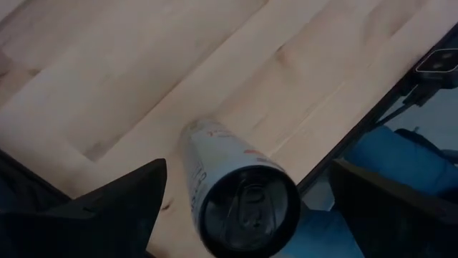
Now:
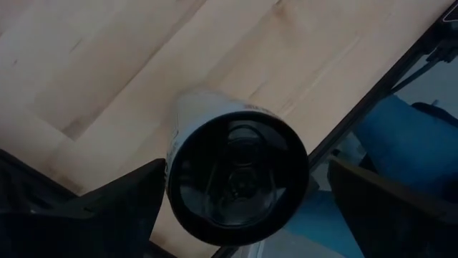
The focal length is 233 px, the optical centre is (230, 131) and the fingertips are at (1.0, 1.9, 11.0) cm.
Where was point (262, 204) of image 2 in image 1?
[266, 232]
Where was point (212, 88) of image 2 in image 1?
[220, 119]
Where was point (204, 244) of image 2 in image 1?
out of view
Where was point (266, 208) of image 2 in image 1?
[268, 235]
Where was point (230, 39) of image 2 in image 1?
[237, 78]
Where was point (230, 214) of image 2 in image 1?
[243, 239]
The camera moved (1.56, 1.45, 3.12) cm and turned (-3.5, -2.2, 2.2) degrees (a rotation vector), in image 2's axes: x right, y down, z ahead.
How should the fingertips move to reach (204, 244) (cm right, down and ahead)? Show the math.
Same point in image 1: out of view, so can't triangulate
Estimated depth ≈ 27.9 cm
Right of the camera = (x − centre x) × depth / focal length = (204 − 230) × 27.9 / 233 = -3.1 cm
Down from the camera = (y − centre y) × depth / focal length = (244 − 131) × 27.9 / 233 = 13.5 cm
Offset = (right, down, depth) − fingertips = (-3.1, 13.5, 27.9) − (1.0, 1.9, 11.0) = (-4.1, 11.6, 16.9) cm
Is that point where the fingertips would close? no
